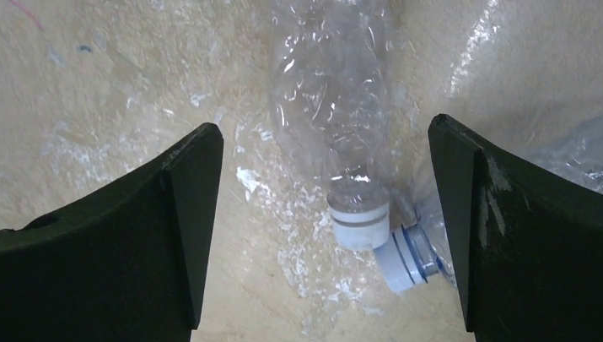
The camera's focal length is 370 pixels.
depth at point (290, 173) = 0.214 m.
camera proximity point (576, 285) vs point (319, 168) = Point (576, 285).
range to point (352, 141) = 0.198 m.
point (398, 26) depth estimate = 0.187 m.
depth reading for point (578, 338) = 0.064 m.
